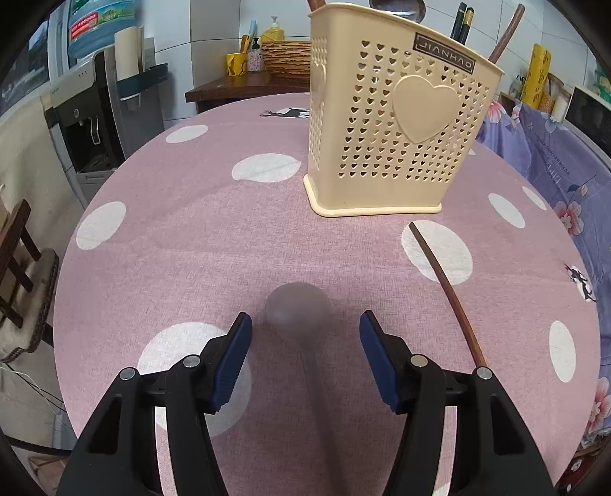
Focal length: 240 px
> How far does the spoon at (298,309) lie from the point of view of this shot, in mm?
134 mm
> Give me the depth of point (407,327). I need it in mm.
129 mm
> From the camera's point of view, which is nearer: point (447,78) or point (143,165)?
point (447,78)
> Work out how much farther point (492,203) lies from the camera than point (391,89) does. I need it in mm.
127 mm
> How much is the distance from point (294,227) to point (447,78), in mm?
156 mm
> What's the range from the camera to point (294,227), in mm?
175 mm
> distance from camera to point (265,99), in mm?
412 mm
